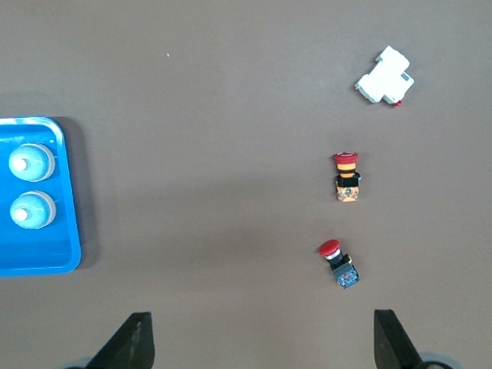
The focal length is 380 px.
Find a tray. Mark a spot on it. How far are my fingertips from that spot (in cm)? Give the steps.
Where the fingertips would meet: at (263, 317), depth: about 16.4 cm
Tray: at (10, 249), depth: about 65.8 cm
Ahead = object depth - fingertip depth = 65.8 - 16.4 = 49.4 cm
Right of the fingertips: about -48.0 cm
Down from the fingertips: about 6.2 cm
Distance = sqrt(ahead^2 + right^2 + down^2) = sqrt(49.4^2 + (-48.0)^2 + 6.2^2) = 69.2 cm
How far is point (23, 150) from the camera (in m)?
0.592
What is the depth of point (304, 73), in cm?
60.8
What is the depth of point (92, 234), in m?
0.655
